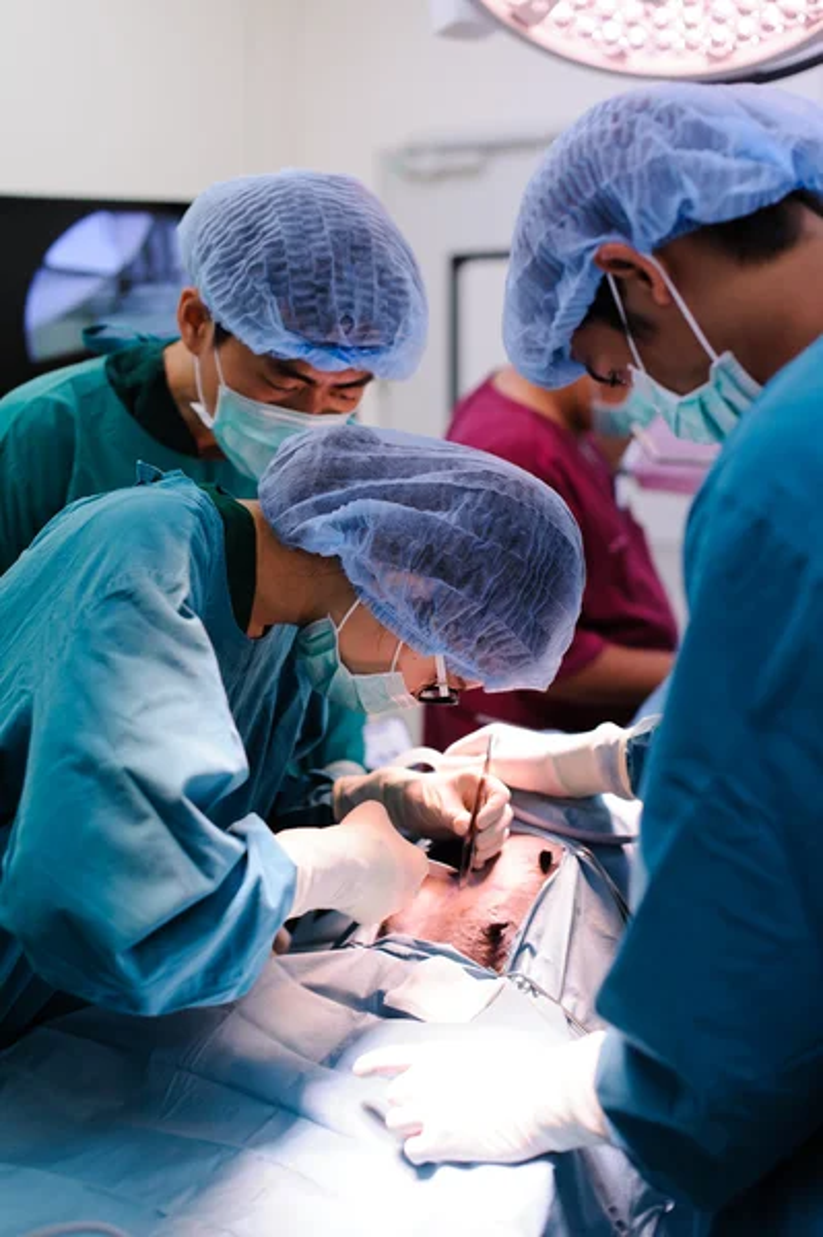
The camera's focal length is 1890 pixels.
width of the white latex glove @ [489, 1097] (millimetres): 98
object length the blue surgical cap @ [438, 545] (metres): 0.289
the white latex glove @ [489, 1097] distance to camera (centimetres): 140.8
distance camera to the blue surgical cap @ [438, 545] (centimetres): 158.3
